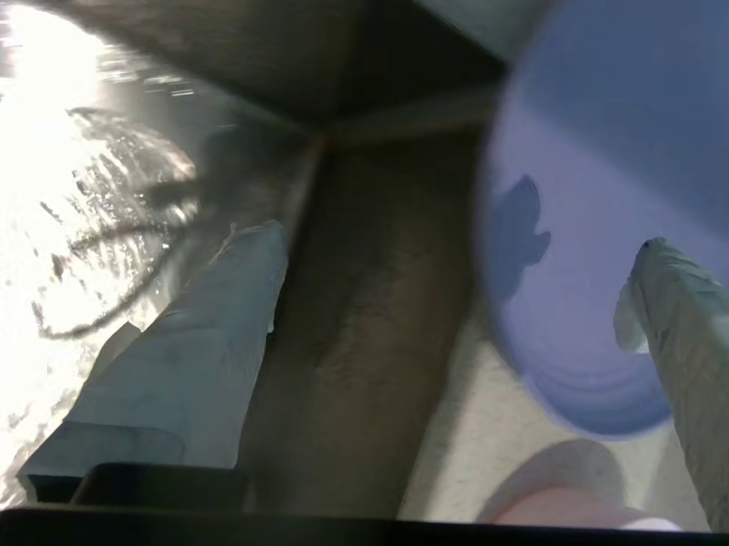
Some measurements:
<question>Could you tell me how far apart the steel sink basin at x=351, y=318 and the lavender plate at x=632, y=190 really are?
A. 164 mm
B. 78 mm
C. 113 mm
D. 54 mm</question>
<answer>A.</answer>
<question>Could you tell me how far apart pixel x=442, y=476 and pixel x=609, y=108 really are?
A. 413 mm
B. 167 mm
C. 263 mm
D. 648 mm</question>
<answer>B.</answer>
<question>Could you tell me how far apart pixel x=437, y=415 and pixel x=405, y=176 really are?
A. 134 mm
B. 84 mm</question>
<answer>A.</answer>
<question>Could you tell me how far apart pixel x=465, y=119 and pixel x=353, y=107 really are?
A. 48 mm
B. 132 mm
C. 94 mm
D. 67 mm</question>
<answer>C.</answer>
<question>Find the distance between the lavender plate at x=632, y=190 and the camera.
A. 455 mm
B. 987 mm
C. 210 mm</question>
<answer>C.</answer>
<question>Can you see whether pixel x=385, y=368 or the steel sink basin at x=351, y=318 is farther from the camera?
A. pixel x=385, y=368
B. the steel sink basin at x=351, y=318</question>
<answer>B.</answer>
<question>Please determine whether pixel x=405, y=176 is closer to the camera than pixel x=437, y=415.
A. No
B. Yes</question>
<answer>A.</answer>
<question>At what distance from the camera does pixel x=442, y=476 appear?
A. 97 mm
B. 416 mm
C. 201 mm
D. 47 mm</question>
<answer>C.</answer>
